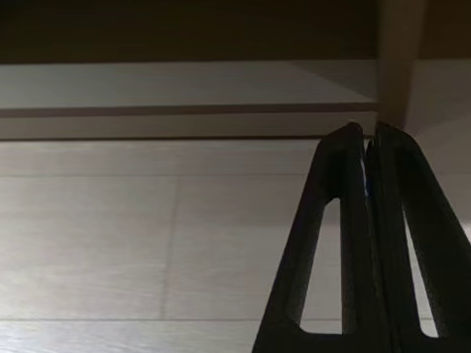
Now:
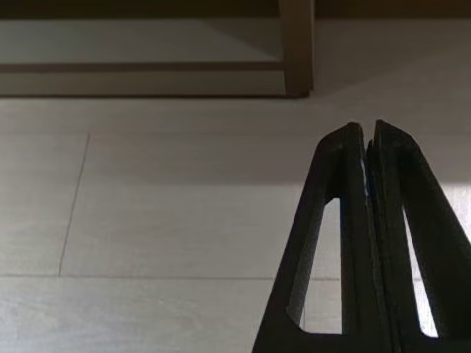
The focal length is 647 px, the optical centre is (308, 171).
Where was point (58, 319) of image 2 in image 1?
out of view
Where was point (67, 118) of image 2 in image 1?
[156, 160]
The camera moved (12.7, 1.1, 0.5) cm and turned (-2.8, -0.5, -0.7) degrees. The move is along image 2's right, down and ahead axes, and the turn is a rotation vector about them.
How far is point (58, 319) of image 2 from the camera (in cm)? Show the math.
In image 1: out of view, so can't triangulate
Depth by eye ≈ 73.3 cm
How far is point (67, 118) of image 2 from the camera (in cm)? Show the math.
In image 1: (156, 160)
Lens distortion: small
Corrected for the turn = (156, 160) rotated by (2.8, 0.5, 0.7) degrees = (162, 127)
Parallax in x = 162 - 67 = 95 px
Pixels from centre = 162 - 308 = -146 px
Depth = (focal length * move right - pixels from centre * move ahead) / parallax = (647 * 12.7 - (-146) * 0.5) / 95 = (8216.9 - (-73)) / 95 = 8289.9 / 95 = 87.3 cm
